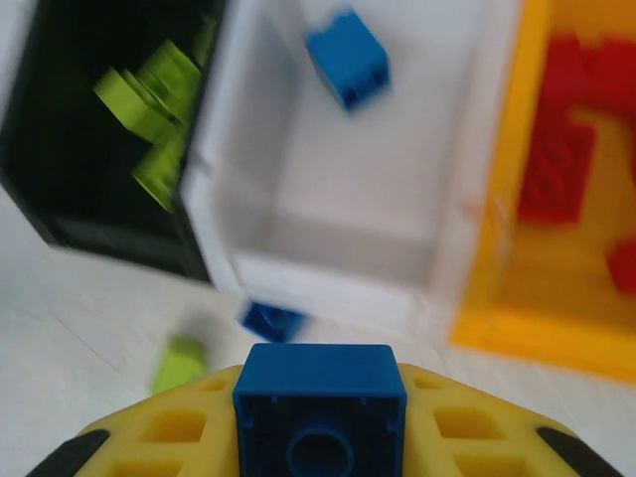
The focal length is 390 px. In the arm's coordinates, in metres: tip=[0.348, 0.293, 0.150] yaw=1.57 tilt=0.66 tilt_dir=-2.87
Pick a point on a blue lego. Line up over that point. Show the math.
Blue lego: pixel (319, 388)
Where the gripper would land: (319, 387)
Offset right in the picture ≈ 0.005 m
Offset up in the picture ≈ 0.005 m
Picture right, in the arm's axes = (cos(yaw), sin(yaw)) = (cos(1.57), sin(1.57)) = (0.001, 1.000)
Picture up, in the arm's axes = (-sin(yaw), cos(yaw)) = (-1.000, 0.001)
Move = offset right × picture right + offset up × picture up = 0.005 × (0.001, 1.000) + 0.005 × (-1.000, 0.001) = (-0.005, 0.005) m
Goal = tip + move = (0.348, 0.293) + (-0.005, 0.005) = (0.343, 0.298) m
Distance to move = √((-0.005)² + 0.005²) = 0.007 m
Already lined up (within 0.02 m)? 0.007 < 0.02, so yes
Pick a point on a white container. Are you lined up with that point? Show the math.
White container: pixel (327, 214)
Where the gripper would land: (319, 387)
Offset right in the picture ≈ -0.022 m, after correcting for the viewing angle (in raw pixels, the point is right of the landing spot)
Offset up in the picture ≈ 0.074 m
Picture right, in the arm's axes = (cos(yaw), sin(yaw)) = (cos(1.57), sin(1.57)) = (0.001, 1.000)
Picture up, in the arm's axes = (-sin(yaw), cos(yaw)) = (-1.000, 0.001)
Move = offset right × picture right + offset up × picture up = -0.022 × (0.001, 1.000) + 0.074 × (-1.000, 0.001) = (-0.074, -0.022) m
Goal = tip + move = (0.348, 0.293) + (-0.074, -0.022) = (0.274, 0.271) m
Distance to move = √((-0.074)² + (-0.022)²) = 0.077 m
Lined up (within 0.02 m)? 0.077 ≥ 0.02, so no
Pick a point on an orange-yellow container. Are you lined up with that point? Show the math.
Orange-yellow container: pixel (556, 298)
Where the gripper would land: (319, 387)
Offset right in the picture ≈ 0.098 m
Offset up in the picture ≈ 0.021 m
Picture right, in the arm's axes = (cos(yaw), sin(yaw)) = (cos(1.57), sin(1.57)) = (0.001, 1.000)
Picture up, in the arm's axes = (-sin(yaw), cos(yaw)) = (-1.000, 0.001)
Move = offset right × picture right + offset up × picture up = 0.098 × (0.001, 1.000) + 0.021 × (-1.000, 0.001) = (-0.021, 0.098) m
Goal = tip + move = (0.348, 0.293) + (-0.021, 0.098) = (0.327, 0.391) m
Distance to move = √((-0.021)² + 0.098²) = 0.100 m
Lined up (within 0.02 m)? 0.100 ≥ 0.02, so no
